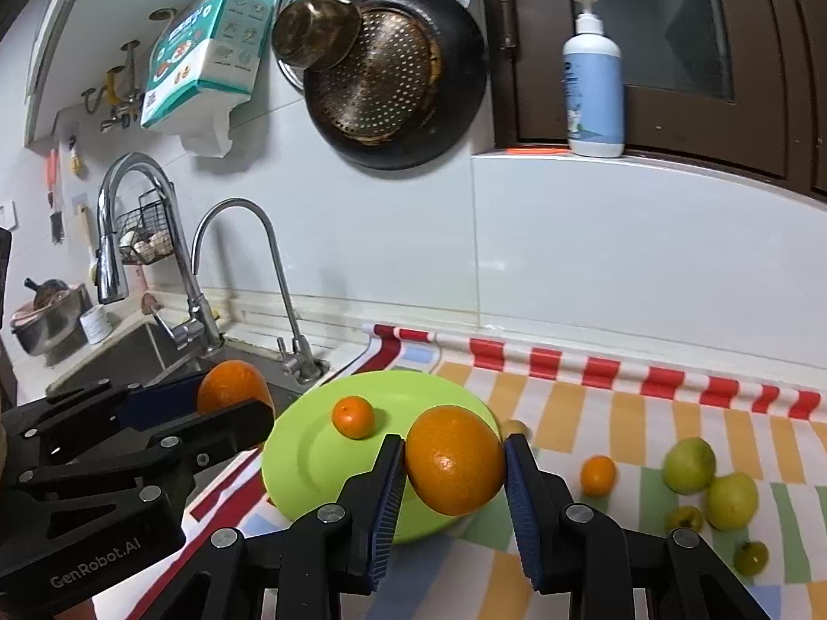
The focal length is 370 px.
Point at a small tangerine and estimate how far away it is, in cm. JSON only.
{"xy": [354, 417], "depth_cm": 33.1}
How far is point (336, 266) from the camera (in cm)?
49.6
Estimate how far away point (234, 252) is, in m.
0.575
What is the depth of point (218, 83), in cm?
30.1
